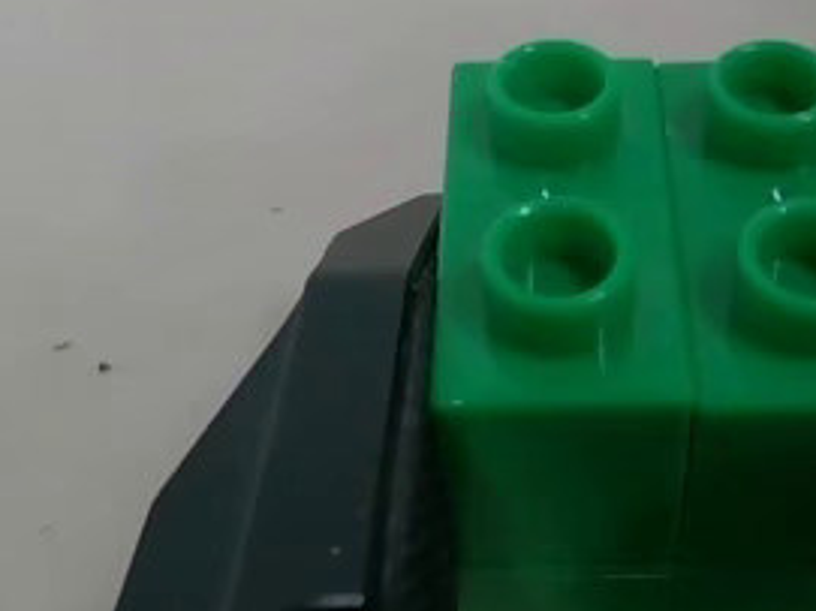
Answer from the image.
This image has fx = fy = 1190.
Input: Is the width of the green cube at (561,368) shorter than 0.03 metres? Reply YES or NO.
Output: YES.
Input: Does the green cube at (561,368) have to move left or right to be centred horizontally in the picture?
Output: Left.
